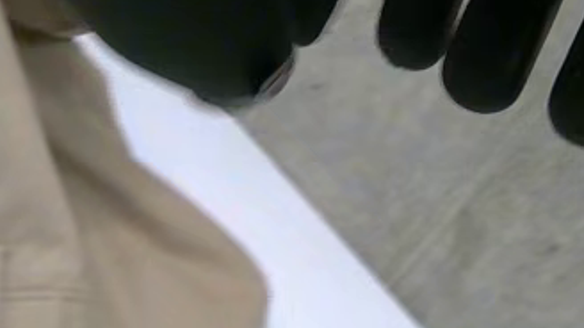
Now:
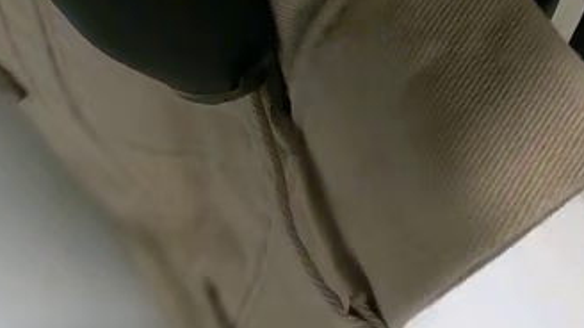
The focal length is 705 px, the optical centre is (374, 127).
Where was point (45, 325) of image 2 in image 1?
out of view
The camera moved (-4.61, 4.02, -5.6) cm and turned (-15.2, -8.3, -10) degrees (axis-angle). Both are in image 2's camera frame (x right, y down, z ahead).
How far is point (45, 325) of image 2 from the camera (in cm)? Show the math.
Match in image 1: out of view, so can't triangulate
Estimated depth ~ 29.9 cm
